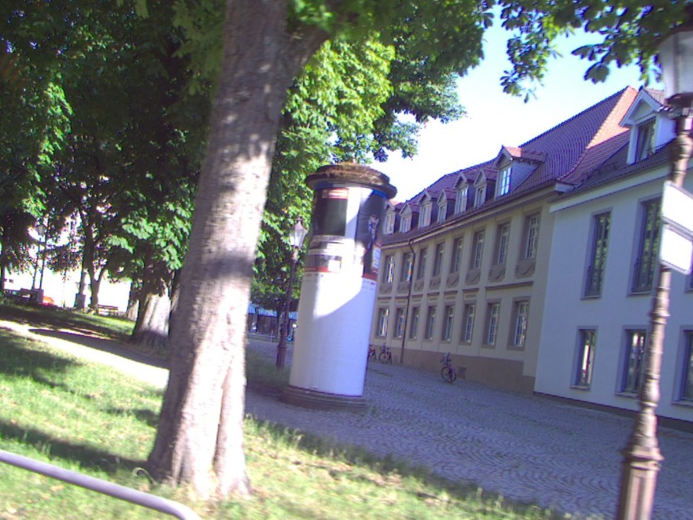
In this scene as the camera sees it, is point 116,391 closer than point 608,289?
Yes

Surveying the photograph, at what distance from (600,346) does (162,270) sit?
13773 millimetres

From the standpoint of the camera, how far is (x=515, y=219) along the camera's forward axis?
30.1 m

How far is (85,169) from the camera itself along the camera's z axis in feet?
112

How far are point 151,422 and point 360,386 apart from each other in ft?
16.7

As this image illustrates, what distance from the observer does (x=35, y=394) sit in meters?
8.38

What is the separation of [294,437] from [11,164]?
101ft

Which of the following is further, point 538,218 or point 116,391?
point 538,218

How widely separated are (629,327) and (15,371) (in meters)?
17.5

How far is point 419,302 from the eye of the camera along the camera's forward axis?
40468 mm

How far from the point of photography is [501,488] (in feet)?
23.5

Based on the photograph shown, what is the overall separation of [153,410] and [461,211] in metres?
32.0

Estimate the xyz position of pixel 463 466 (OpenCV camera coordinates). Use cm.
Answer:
(145, 246, 855)

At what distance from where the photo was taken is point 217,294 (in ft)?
15.2

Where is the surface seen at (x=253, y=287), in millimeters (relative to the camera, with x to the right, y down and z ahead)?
(-641, 187, 4746)

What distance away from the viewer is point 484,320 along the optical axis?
31438mm

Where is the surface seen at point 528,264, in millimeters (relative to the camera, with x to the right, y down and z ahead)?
(7122, 222, 28255)

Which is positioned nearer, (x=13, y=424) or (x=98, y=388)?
(x=13, y=424)

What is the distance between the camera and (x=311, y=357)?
39.8ft

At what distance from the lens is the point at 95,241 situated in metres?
34.5

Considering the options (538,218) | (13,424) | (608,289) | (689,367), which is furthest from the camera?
(538,218)

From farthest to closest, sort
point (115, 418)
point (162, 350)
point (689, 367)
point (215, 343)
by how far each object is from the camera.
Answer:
point (689, 367) → point (162, 350) → point (115, 418) → point (215, 343)

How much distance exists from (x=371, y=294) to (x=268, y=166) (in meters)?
7.84
